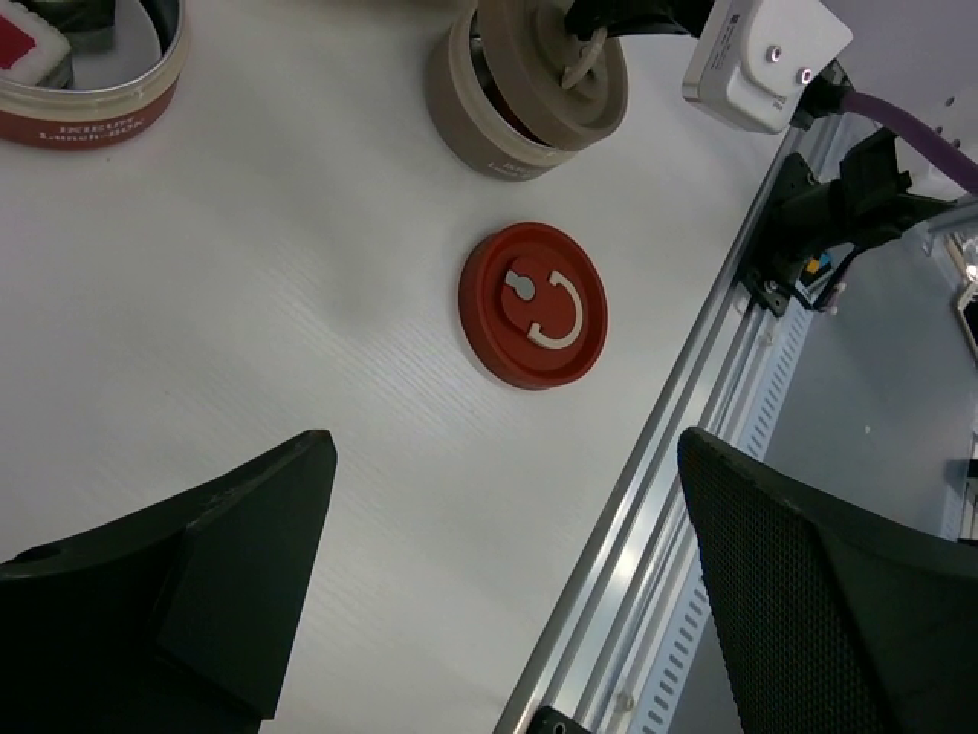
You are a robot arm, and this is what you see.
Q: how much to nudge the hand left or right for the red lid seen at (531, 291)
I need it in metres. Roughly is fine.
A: right 0.02
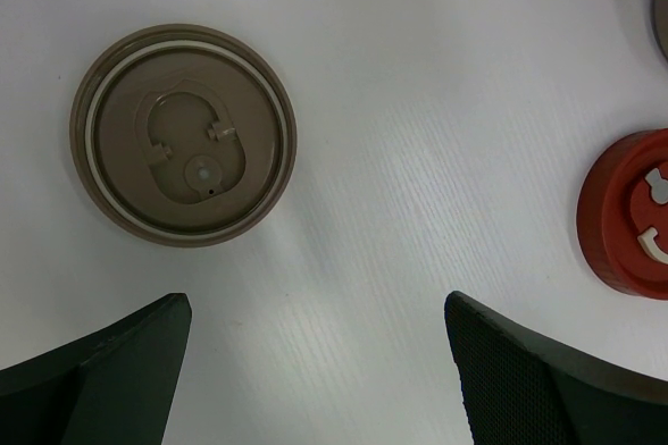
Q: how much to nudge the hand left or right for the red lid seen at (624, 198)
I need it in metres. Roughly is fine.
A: right 0.20
